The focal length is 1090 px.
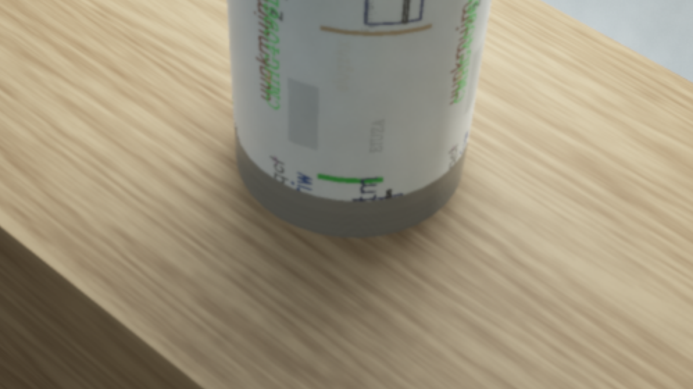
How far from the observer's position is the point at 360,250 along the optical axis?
0.295 m

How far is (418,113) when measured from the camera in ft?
0.880

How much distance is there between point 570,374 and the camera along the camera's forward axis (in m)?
0.269

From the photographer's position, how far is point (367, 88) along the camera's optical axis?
0.846 feet

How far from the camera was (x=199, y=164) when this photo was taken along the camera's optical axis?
31.5cm

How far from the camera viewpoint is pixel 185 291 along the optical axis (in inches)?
11.17

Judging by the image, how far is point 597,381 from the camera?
0.880 feet

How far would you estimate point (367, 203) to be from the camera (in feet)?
0.945

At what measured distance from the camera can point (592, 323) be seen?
0.281 metres

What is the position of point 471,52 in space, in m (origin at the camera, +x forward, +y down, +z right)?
(0.268, -0.035, 0.031)
